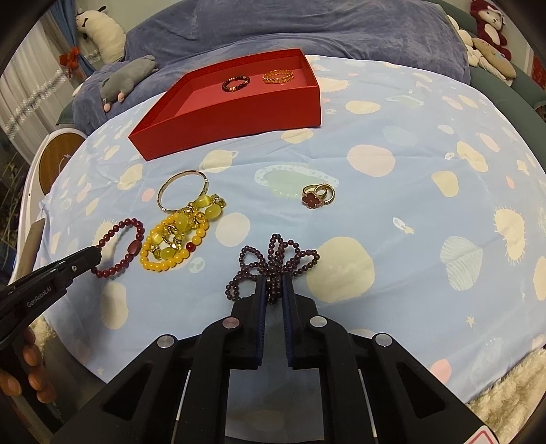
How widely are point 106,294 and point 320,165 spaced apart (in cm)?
24.5

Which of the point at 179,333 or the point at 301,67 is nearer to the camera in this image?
the point at 179,333

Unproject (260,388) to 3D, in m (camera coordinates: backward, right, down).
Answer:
(-0.103, -0.008, 0.097)

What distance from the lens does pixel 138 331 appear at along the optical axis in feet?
0.44

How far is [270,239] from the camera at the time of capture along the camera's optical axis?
0.15 metres

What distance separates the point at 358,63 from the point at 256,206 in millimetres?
426

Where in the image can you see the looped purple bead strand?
[273,265]

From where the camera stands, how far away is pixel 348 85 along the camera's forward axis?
0.865ft

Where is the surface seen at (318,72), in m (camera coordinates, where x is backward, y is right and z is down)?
(-0.301, 0.080, -0.285)

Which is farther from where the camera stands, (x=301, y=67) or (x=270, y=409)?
(x=301, y=67)

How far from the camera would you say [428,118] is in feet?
0.66

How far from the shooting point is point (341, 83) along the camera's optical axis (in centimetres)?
26.9

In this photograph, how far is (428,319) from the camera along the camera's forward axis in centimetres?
10.2

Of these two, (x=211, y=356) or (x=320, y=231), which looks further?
(x=320, y=231)

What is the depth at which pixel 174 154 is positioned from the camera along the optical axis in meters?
0.24

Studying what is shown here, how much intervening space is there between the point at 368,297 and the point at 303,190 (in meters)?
0.10

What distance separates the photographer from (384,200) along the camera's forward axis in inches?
6.01

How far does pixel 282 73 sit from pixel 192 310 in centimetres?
39.5
